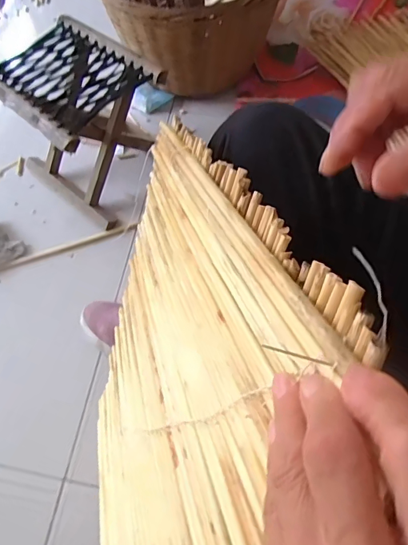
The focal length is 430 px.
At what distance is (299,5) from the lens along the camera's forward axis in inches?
46.26

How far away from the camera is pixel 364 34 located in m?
1.01

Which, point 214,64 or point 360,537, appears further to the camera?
point 214,64

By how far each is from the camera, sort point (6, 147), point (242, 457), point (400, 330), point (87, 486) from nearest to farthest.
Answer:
point (242, 457)
point (400, 330)
point (87, 486)
point (6, 147)

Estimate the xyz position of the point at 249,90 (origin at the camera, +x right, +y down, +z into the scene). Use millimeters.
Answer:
(106, -424, 981)

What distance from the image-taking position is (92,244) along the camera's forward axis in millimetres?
862

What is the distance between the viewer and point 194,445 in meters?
0.32

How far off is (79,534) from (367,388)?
25.14 inches

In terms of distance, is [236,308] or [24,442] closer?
[236,308]

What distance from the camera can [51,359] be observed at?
798 millimetres

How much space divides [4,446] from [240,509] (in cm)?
59.9

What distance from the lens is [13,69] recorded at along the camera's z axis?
0.74 meters

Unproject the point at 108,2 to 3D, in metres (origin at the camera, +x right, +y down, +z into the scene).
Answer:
(-0.185, -0.525, 0.805)

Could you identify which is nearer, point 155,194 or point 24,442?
point 155,194

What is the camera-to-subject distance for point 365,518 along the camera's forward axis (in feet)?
0.44

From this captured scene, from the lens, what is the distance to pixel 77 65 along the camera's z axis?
73.9 cm

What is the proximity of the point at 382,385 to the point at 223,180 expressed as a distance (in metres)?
0.23

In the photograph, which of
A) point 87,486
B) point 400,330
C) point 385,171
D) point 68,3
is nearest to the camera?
point 385,171

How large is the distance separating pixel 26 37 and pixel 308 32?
76.1 cm

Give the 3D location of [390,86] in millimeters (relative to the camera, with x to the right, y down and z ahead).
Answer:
(79, -80, 180)

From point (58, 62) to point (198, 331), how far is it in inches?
24.57

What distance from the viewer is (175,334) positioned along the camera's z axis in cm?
39.1

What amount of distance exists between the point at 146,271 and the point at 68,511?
1.352ft
